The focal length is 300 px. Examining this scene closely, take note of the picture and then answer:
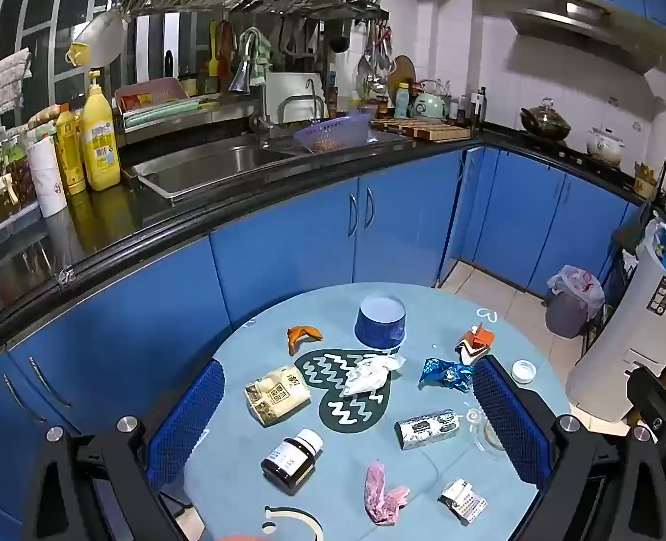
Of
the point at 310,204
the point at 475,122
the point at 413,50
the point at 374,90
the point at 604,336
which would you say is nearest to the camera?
the point at 310,204

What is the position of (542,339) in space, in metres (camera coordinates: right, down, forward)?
(1.032, 0.337, 1.207)

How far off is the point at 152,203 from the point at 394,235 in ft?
2.261

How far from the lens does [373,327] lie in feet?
1.407

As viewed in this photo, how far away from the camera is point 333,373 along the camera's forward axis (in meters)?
0.407

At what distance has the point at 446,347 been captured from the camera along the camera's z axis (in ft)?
1.462

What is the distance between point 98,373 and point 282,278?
39.8 centimetres

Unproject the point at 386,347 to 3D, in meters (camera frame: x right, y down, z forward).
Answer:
(0.081, 0.115, 0.442)

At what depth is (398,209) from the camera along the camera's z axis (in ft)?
2.856

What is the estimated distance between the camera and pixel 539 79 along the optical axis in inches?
50.73

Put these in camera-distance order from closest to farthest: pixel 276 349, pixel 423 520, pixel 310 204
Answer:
pixel 423 520
pixel 276 349
pixel 310 204

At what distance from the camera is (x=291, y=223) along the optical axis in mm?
567

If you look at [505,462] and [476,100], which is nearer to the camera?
[505,462]

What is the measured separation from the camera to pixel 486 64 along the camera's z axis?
1476mm

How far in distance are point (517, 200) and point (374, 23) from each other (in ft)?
3.788

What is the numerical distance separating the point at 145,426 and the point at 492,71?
2.245 meters

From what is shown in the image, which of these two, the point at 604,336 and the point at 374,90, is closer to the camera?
the point at 604,336

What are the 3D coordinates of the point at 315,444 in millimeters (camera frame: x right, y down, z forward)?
(-21, 186, 287)

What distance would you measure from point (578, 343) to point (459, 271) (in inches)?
32.68

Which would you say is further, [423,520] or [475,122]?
[475,122]

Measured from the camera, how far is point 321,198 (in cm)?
60.3

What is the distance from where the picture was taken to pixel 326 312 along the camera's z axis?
0.519 metres

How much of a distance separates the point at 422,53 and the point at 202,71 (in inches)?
54.15
